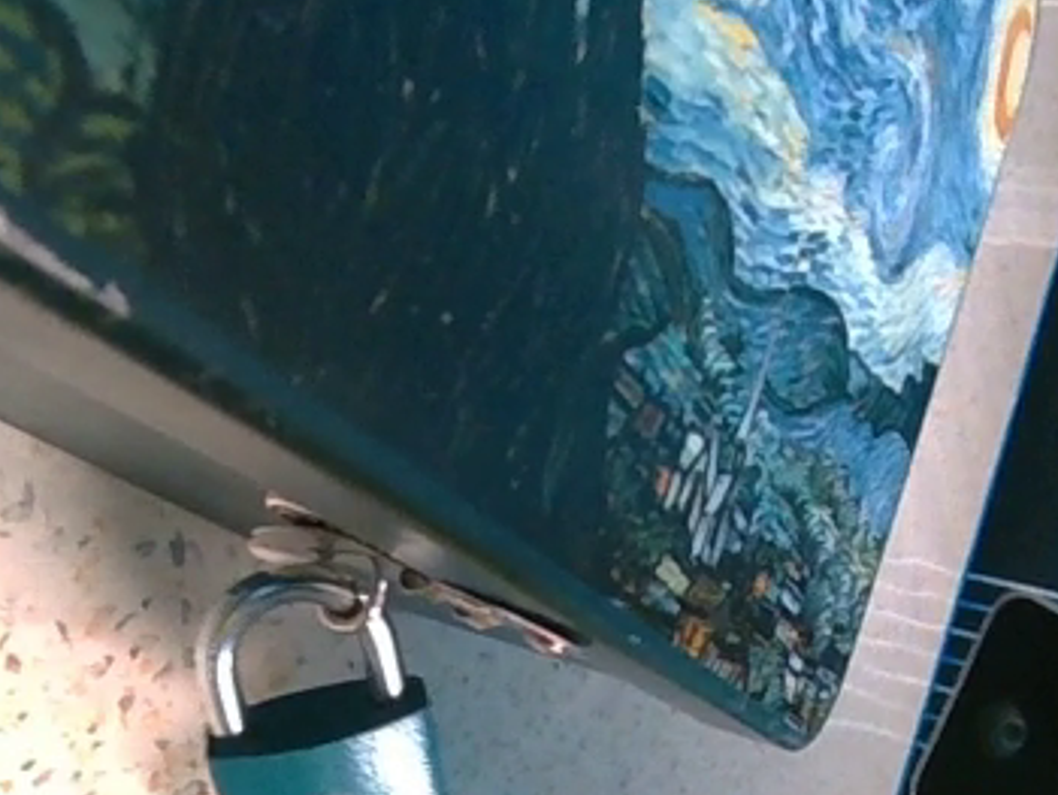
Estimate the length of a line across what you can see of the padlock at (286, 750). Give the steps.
Actual span ≈ 2.5 cm
Endpoints: (208, 766), (431, 722)
Span in pixels = √((431 - 208)² + (766 - 722)²) = 227 px
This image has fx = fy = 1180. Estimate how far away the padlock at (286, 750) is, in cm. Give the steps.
Distance from the camera = focal length × actual span / span in pixels = 1180 × 2.5 / 227 = 13.0 cm
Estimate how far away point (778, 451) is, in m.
0.13
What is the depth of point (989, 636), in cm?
18.4
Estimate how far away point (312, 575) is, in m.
0.13
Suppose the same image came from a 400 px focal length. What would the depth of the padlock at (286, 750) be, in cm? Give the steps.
Distance from the camera = focal length × actual span / span in pixels = 400 × 2.5 / 227 = 4.4 cm
